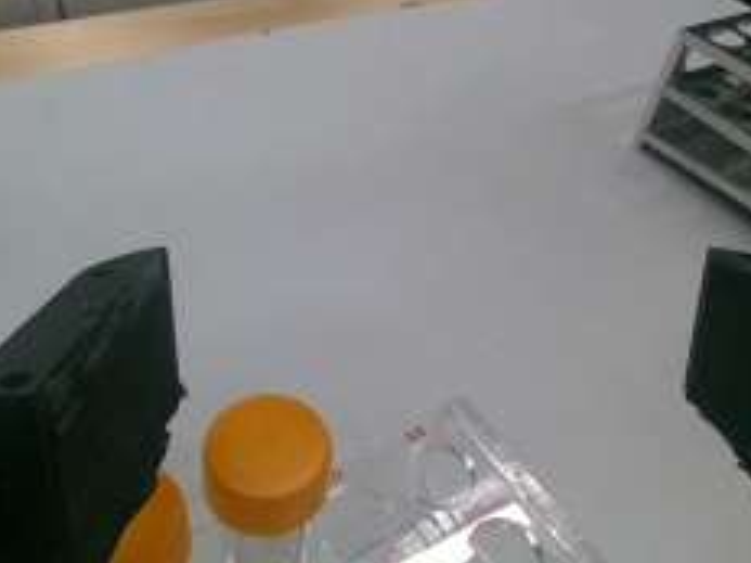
Measure the width of the orange cap at (268, 444) from the image. Report lengths in cm. 1.9
How far away from the viewer does the orange cap at (268, 444) sit (cm)? 11.4
